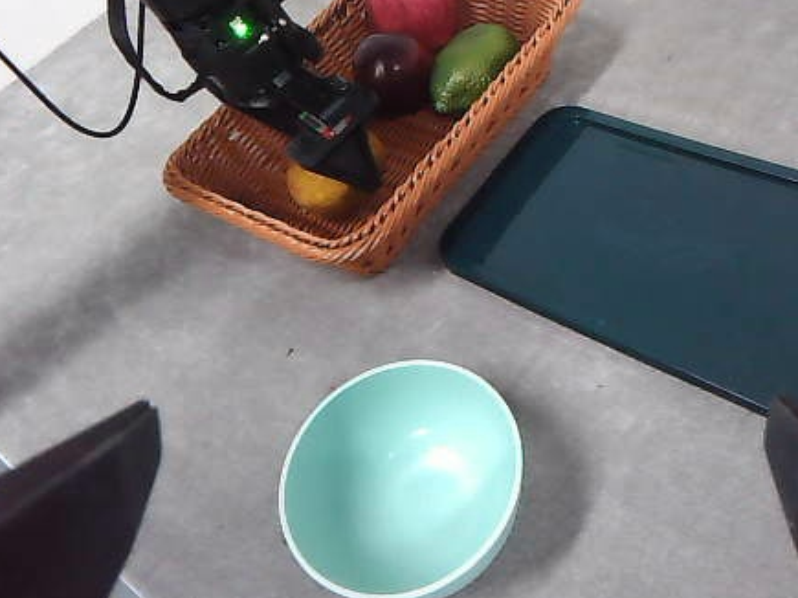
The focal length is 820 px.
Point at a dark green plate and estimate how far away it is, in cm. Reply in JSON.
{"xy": [760, 279], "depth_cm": 47.5}
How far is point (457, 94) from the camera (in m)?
0.576
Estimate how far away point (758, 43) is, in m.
0.607
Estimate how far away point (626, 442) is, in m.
0.434
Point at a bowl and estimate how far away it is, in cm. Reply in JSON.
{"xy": [400, 477], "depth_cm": 43.9}
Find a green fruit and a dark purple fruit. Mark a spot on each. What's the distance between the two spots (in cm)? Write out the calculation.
Green fruit: pixel (474, 55), depth ≈ 57.5 cm
Dark purple fruit: pixel (393, 65), depth ≈ 58.6 cm
Difference in the image plane ≈ 5.7 cm
Depth difference = 58.6 - 57.5 = 1.1 cm
Straight-line distance = √(difference in the image plane² + depth difference²) = √(5.7² + 1.1²) = 5.8 cm
